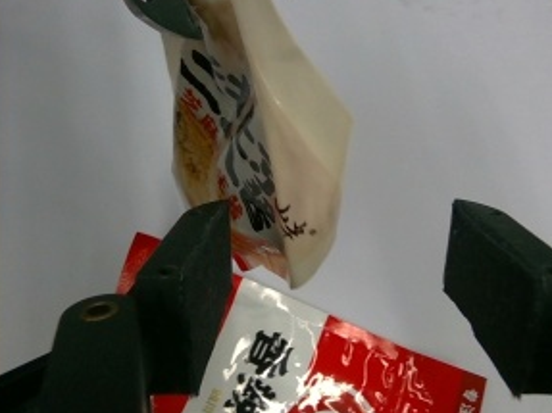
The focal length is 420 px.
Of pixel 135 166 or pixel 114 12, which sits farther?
pixel 114 12

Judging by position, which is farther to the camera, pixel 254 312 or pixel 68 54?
pixel 68 54

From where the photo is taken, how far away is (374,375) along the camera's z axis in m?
0.248

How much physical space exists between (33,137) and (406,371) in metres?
0.278

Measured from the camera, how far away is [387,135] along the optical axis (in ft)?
1.013

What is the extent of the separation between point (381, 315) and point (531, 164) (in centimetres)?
17.6

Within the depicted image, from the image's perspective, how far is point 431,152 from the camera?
308mm

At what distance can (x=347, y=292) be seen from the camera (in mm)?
266

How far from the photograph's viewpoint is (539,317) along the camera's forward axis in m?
0.064

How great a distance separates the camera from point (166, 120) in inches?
11.56

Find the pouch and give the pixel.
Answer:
[258, 137]

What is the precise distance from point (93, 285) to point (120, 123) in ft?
0.356

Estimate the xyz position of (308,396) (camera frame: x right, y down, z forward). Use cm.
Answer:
(1.9, 11.1, 24.2)

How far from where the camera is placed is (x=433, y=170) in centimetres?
30.3

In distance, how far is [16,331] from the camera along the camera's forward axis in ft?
0.791

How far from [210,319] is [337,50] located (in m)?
0.296

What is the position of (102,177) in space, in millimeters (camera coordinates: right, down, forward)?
(-110, -19, 275)
